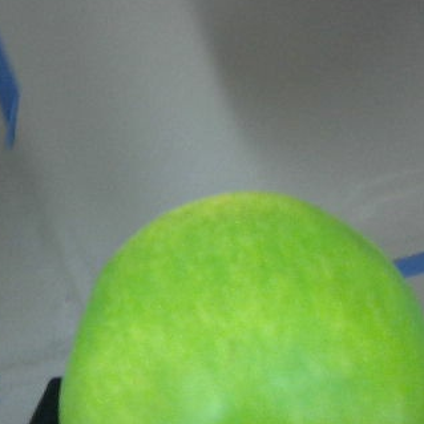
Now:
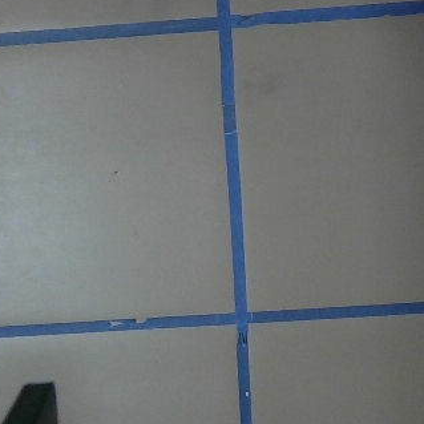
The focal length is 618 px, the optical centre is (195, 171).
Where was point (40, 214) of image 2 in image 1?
out of view
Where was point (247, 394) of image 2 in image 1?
out of view
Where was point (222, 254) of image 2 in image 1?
out of view
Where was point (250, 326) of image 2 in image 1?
out of view
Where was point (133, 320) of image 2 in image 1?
out of view
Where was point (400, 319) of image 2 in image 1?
out of view
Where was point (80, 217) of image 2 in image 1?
out of view
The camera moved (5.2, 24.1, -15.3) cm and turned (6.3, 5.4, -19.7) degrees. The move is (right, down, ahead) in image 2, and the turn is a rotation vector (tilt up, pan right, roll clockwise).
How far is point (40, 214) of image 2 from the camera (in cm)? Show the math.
In image 1: out of view, so can't triangulate
Depth by eye ~ 49.8 cm
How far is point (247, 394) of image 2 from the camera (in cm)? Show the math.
In image 1: out of view, so can't triangulate
Depth by eye ~ 52.4 cm
